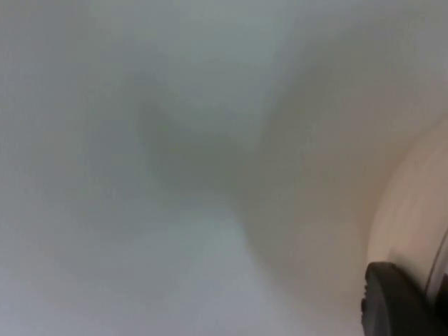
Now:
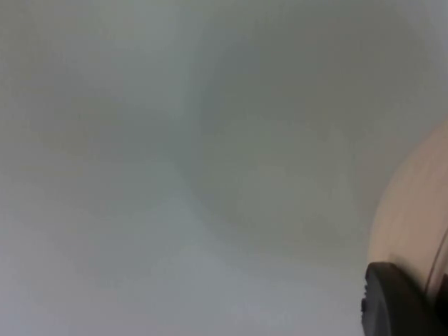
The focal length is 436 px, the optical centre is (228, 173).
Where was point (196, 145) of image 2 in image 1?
out of view
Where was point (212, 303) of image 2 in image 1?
out of view
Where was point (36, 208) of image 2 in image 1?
out of view
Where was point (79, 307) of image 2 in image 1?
out of view
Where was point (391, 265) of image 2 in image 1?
on the gripper
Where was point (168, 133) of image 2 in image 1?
out of view
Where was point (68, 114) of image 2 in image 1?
out of view
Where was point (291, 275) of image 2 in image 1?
out of view
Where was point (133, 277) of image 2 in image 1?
out of view
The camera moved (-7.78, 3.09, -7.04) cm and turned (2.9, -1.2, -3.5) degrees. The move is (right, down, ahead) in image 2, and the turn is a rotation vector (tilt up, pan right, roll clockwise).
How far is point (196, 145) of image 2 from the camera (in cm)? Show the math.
In image 1: out of view, so can't triangulate
Depth ≈ 20.1 cm
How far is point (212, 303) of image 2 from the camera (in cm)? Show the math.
In image 1: out of view, so can't triangulate
Depth ≈ 21.7 cm
